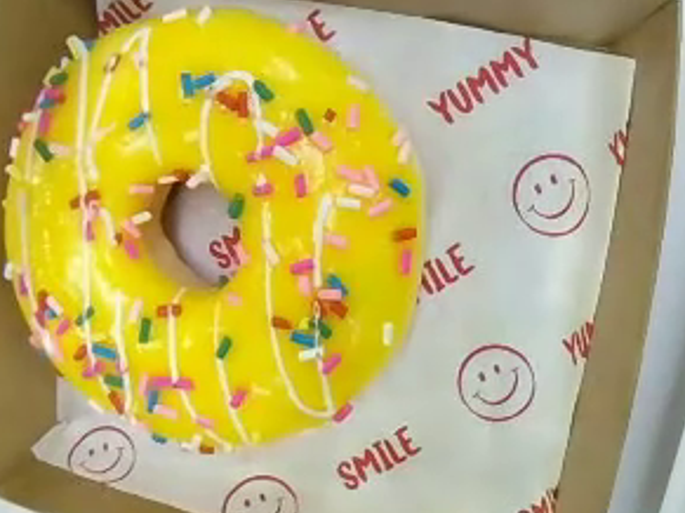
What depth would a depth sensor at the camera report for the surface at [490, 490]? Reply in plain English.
Looks like 19.2 cm.
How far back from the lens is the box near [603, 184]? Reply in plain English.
That's 17.8 cm.
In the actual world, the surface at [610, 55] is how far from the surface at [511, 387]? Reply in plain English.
Estimated: 7.7 cm.
